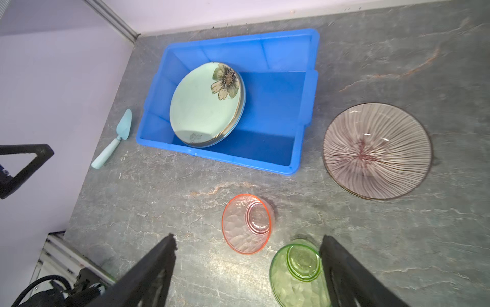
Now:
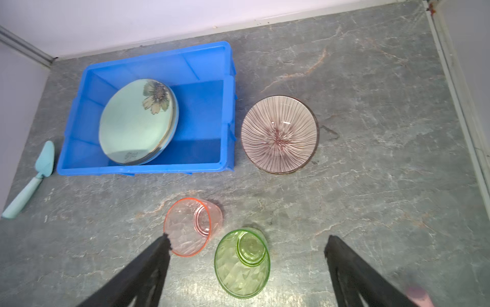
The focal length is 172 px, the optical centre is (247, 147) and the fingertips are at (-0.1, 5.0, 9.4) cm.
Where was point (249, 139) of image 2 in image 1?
[330, 147]
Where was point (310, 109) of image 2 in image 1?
[423, 128]
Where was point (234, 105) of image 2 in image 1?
[314, 105]
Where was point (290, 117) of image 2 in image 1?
[386, 131]
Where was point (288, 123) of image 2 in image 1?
[383, 138]
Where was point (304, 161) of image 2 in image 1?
[400, 189]
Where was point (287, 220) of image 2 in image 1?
[350, 244]
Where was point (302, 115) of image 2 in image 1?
[407, 132]
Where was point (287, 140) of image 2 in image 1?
[375, 156]
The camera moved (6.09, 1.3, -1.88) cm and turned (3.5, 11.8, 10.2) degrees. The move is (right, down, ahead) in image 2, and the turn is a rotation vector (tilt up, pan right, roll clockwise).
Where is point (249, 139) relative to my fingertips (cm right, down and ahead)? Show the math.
Same point in image 1: (330, 147)
Lens distortion: small
Corrected for the turn = (330, 147) rotated by (-3.5, -11.8, -10.2) degrees = (290, 146)
Shift in x = 290 - 249 = 41 px
Pixels from centre = 290 - 247 = 43 px
Depth = (focal length · move right - pixels from centre · move ahead) / shift = (172 · 6.09 - 43 · (-1.88)) / 41 = (1047.48 - (-80.84)) / 41 = 1128.32 / 41 = 27.5 cm
Right of the camera = (x - centre x) · depth / focal length = (249 - 247) · 27.5 / 172 = 0.3 cm
Down from the camera = (y - centre y) · depth / focal length = (139 - 147) · 27.5 / 172 = -1.3 cm
Offset = (right, down, depth) - fingertips = (0.3, -1.3, 27.5) - (-0.1, 5.0, 9.4) = (0.4, -6.3, 18.1) cm
Between the fingers? no
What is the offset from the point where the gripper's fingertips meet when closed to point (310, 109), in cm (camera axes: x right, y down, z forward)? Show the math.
Same point in image 1: (423, 128)
Lens distortion: small
Corrected for the turn = (423, 128) rotated by (-3.5, -11.8, -10.2) degrees = (357, 118)
Shift in x = 357 - 310 = 47 px
Pixels from centre = 357 - 247 = 110 px
Depth = (focal length · move right - pixels from centre · move ahead) / shift = (172 · 6.09 - 110 · (-1.88)) / 47 = (1047.48 - (-206.8)) / 47 = 1254.28 / 47 = 26.7 cm
Right of the camera ≈ 9.7 cm
Down from the camera ≈ -5.5 cm
Offset = (right, down, depth) - fingertips = (9.7, -5.5, 26.7) - (-0.1, 5.0, 9.4) = (9.8, -10.5, 17.3) cm
Between the fingers? no
